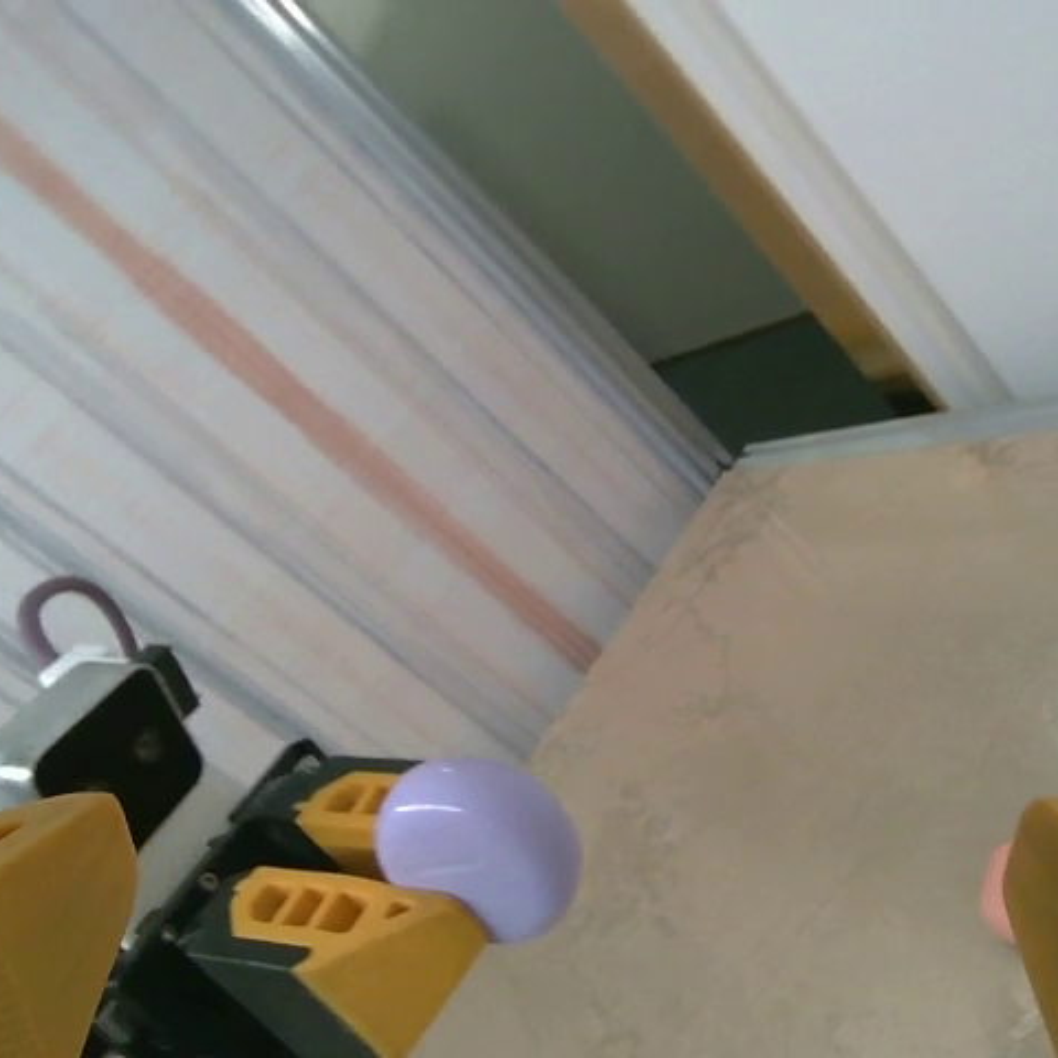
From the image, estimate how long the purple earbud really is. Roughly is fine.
2 inches
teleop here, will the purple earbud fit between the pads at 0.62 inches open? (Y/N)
N
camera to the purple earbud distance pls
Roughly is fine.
7 inches
